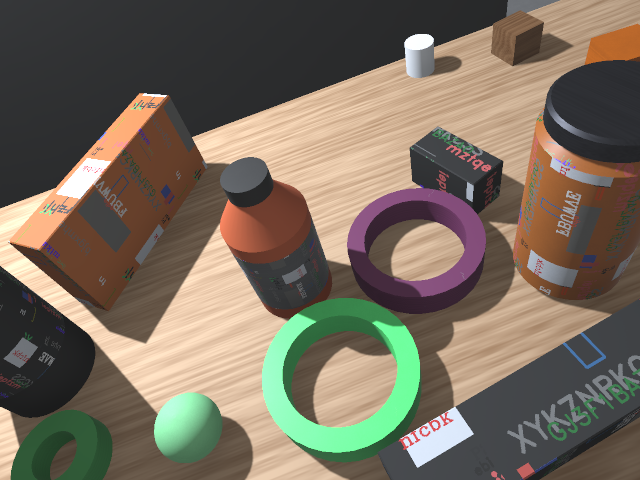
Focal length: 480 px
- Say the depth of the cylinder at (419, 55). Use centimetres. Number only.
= 49.6
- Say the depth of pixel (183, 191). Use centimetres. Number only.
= 47.1
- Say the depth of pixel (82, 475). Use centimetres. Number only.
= 30.8
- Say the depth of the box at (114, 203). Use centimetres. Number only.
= 39.5
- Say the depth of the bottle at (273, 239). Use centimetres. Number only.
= 29.7
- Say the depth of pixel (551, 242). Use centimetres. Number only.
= 29.0
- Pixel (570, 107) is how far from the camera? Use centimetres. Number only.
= 24.0
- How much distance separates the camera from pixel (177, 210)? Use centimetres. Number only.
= 46.8
